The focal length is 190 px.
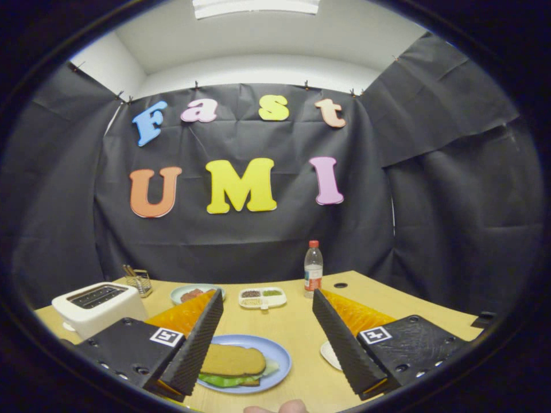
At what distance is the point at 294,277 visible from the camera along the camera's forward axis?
0.908 metres

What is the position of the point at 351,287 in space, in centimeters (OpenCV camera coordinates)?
(28.3, 34.4, 58.2)

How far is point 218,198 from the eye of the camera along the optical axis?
0.918 metres

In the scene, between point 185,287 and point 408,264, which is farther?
point 408,264

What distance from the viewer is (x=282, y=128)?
1.030 metres

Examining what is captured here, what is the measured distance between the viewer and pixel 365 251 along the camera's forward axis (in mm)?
973

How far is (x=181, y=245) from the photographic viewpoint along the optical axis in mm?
833

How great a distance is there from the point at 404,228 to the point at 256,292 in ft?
2.997

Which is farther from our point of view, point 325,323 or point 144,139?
point 144,139

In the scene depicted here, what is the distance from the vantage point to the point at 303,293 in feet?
1.931

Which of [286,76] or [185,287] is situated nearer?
[185,287]

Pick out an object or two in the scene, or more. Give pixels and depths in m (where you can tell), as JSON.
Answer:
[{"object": "blue plate", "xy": [279, 359]}, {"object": "table", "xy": [406, 310], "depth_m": 0.323}, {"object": "small wire basket", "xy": [139, 281]}, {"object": "leafy greens", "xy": [222, 379]}, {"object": "white toaster", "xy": [93, 307]}, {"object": "divided tray", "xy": [262, 297], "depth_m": 0.552}]

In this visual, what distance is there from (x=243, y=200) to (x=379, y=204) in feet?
2.608

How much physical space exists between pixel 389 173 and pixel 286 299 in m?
1.026

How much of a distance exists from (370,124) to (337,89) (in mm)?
441

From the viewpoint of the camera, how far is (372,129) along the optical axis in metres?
1.058

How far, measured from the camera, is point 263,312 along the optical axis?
1.515 feet

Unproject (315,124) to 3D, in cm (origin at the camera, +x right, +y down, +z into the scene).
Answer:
(25.7, -59.6, 104.7)
